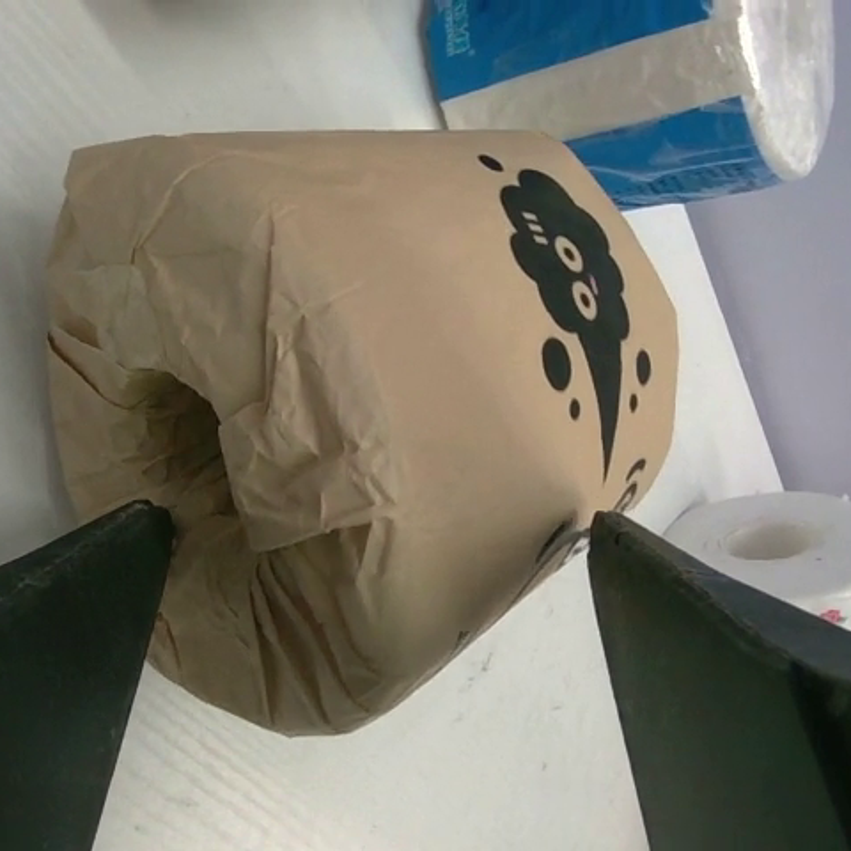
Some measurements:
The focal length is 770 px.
Q1. What is the remaining forward travel for the fingers to reach the roll seen at x=811, y=548 in cm?
A1. 10.6 centimetres

Q2. For alignment with the roll seen at x=811, y=548, is a left correction of the hand required?
A2. no

